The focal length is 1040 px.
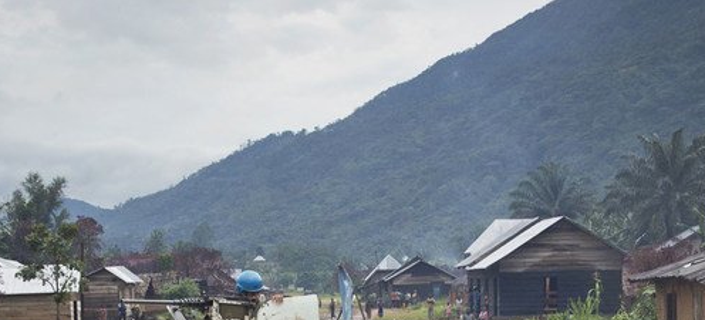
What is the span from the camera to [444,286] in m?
67.9

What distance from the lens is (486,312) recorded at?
43761 mm

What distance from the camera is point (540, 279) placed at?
43.2 metres

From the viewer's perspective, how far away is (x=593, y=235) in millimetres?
42588

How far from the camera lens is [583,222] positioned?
68680 millimetres

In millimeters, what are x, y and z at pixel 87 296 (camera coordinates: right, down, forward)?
(-12823, 6582, 49230)

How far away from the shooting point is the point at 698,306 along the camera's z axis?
824 inches

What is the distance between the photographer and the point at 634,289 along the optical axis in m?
42.8

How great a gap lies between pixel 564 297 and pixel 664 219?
1863 cm

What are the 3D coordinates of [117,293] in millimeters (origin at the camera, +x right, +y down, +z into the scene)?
(-11439, 6481, 49619)

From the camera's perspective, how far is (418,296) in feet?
218

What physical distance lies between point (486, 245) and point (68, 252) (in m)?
22.3

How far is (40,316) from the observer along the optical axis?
3975 centimetres

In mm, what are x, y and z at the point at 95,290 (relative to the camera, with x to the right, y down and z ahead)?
(-12450, 6328, 49441)
